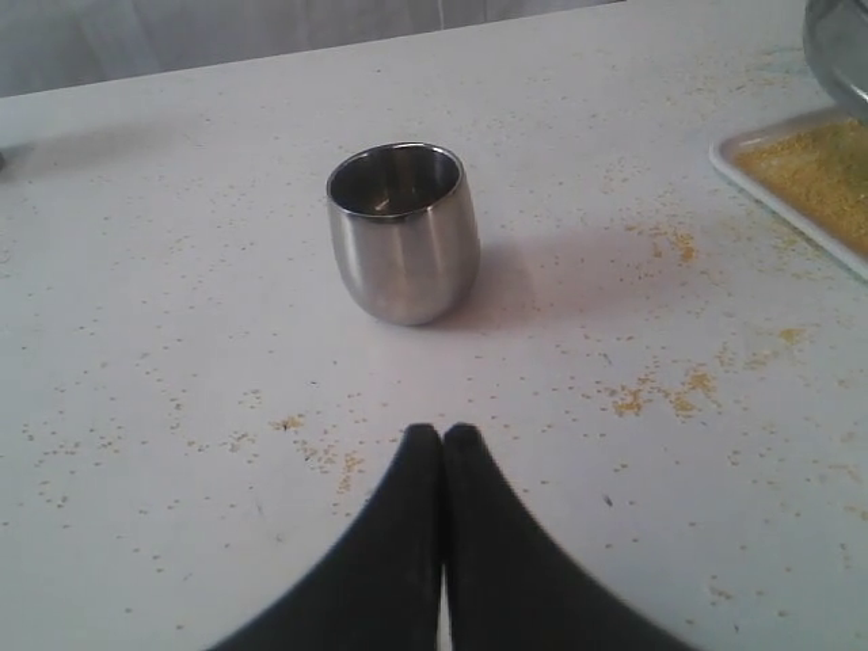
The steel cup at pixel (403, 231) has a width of 73 mm.
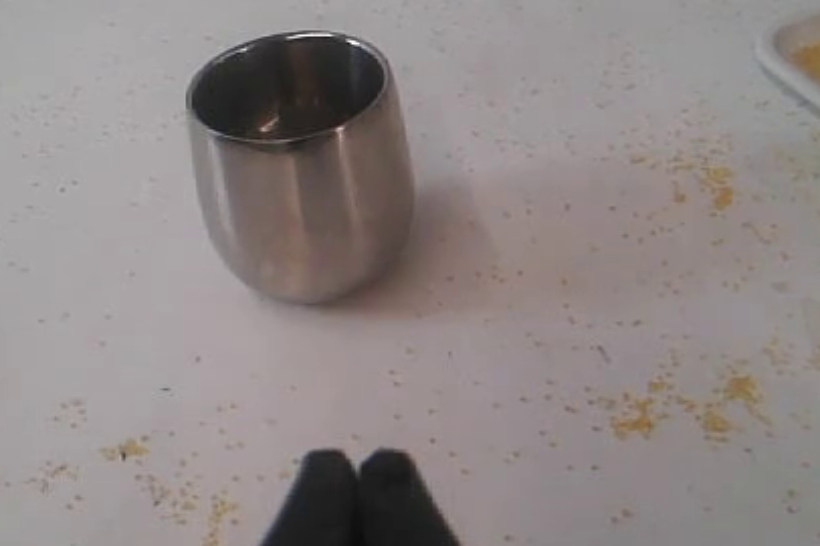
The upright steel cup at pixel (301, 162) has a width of 73 mm.
